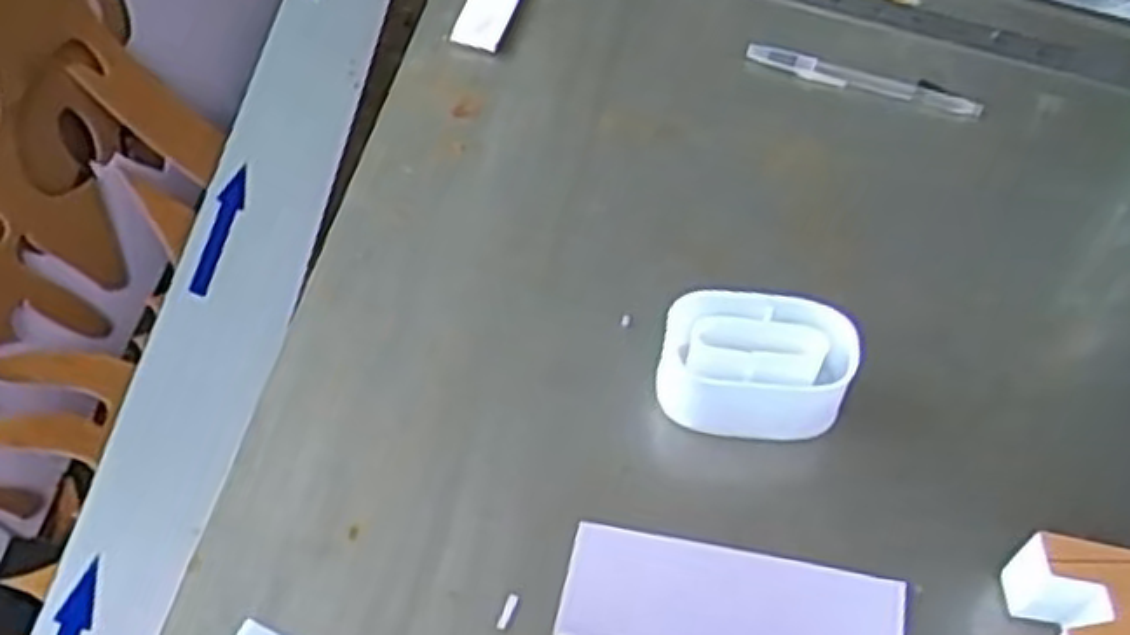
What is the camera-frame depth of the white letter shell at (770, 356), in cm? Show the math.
Opposite edges: (657, 365), (859, 365)
Real span across the view ≈ 9.3 cm
Span in the image = 859 - 657 = 202 px
Focal length ≈ 1170 px
Depth = focal length × real span / span in the image = 1170 × 9.3 / 202 = 53.9 cm
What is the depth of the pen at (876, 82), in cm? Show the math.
Opposite edges: (746, 54), (983, 108)
Real span across the view ≈ 14.4 cm
Span in the image = √((983 - 746)² + (108 - 54)²) = 243 px
Depth = focal length × real span / span in the image = 1170 × 14.4 / 243 = 69.3 cm
